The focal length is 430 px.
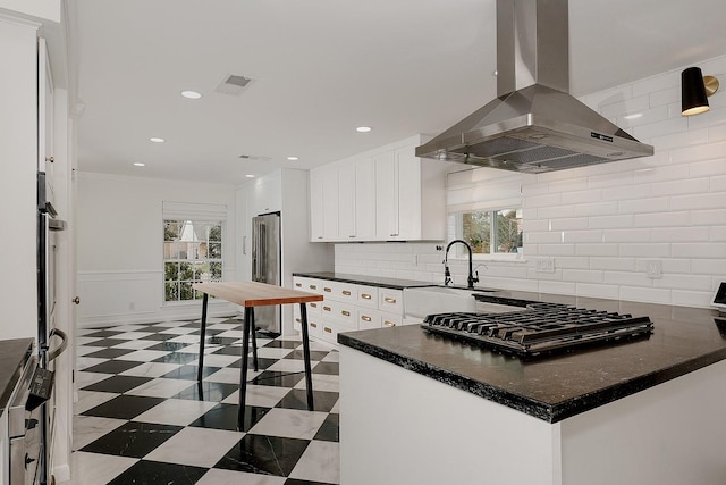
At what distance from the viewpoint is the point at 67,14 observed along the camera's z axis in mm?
1799

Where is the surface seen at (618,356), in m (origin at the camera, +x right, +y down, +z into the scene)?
(0.77, 0.34, 1.30)

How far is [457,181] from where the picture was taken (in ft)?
13.4

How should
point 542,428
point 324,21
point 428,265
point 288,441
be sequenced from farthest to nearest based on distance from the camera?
point 428,265 → point 288,441 → point 324,21 → point 542,428

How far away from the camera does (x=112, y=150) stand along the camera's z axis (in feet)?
15.6

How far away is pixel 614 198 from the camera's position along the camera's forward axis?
111 inches

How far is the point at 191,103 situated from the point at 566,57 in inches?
101

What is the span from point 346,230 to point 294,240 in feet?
3.34

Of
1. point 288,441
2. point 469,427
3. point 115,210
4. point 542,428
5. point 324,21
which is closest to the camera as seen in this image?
point 542,428

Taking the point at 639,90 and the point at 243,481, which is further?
the point at 639,90

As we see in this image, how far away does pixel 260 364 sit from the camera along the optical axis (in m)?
4.21

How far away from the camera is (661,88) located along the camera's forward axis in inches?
103

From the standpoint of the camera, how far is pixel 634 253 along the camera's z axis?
270 cm

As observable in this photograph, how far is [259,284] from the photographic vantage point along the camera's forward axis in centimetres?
409

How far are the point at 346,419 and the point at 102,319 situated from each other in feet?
19.5

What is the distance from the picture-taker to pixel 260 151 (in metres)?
4.77

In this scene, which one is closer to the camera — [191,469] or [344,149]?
[191,469]

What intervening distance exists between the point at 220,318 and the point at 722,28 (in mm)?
6671

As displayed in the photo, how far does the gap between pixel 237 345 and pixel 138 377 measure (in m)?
1.30

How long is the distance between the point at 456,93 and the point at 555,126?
1.56 meters

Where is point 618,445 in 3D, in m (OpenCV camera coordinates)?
(0.66, 0.53, 1.11)

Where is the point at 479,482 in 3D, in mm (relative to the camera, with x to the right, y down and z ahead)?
(295, 608, 1089)

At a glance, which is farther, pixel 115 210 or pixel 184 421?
pixel 115 210
